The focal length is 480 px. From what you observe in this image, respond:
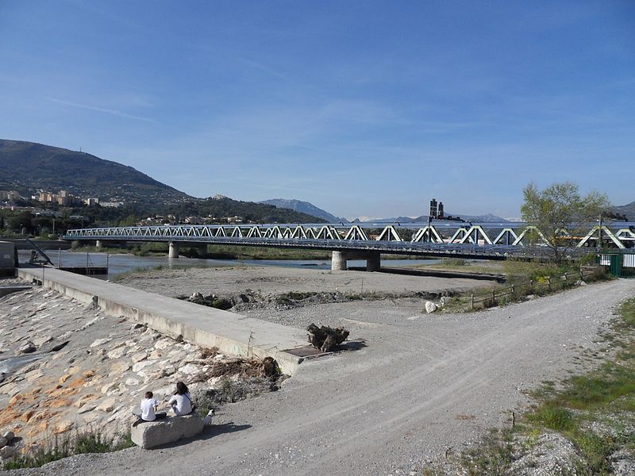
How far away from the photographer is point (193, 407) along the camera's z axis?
25.8ft

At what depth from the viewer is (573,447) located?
650cm

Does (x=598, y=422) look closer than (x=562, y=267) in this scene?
Yes

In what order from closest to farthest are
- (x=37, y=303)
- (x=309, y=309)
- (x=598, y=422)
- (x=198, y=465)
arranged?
1. (x=198, y=465)
2. (x=598, y=422)
3. (x=309, y=309)
4. (x=37, y=303)

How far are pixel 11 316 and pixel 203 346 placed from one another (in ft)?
57.2

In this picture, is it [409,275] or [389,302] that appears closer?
[389,302]

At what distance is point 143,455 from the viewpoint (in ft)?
21.9

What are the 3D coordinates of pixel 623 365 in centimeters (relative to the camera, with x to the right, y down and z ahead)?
(695, 289, 1097)

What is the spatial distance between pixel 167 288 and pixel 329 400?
89.4 feet

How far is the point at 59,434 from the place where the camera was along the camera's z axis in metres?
10.0

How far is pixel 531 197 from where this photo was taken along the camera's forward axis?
31266 millimetres

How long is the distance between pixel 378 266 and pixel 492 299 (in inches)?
1460

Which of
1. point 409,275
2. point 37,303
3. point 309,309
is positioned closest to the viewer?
point 309,309

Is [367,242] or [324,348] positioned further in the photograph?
[367,242]

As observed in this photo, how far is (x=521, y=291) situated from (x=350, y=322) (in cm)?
1012

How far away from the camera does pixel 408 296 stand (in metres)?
30.4

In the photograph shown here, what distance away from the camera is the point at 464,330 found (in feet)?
48.0

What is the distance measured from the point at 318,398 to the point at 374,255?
49.4 m

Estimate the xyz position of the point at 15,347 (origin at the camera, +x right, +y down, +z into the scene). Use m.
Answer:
(-11.75, 4.28, 18.78)

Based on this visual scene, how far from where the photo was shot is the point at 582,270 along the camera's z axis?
28828mm

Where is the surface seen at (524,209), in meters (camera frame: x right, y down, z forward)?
(13.49, -1.89, 31.50)

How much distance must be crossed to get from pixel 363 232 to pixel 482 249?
23.0m

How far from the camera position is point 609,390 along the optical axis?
9.05 metres
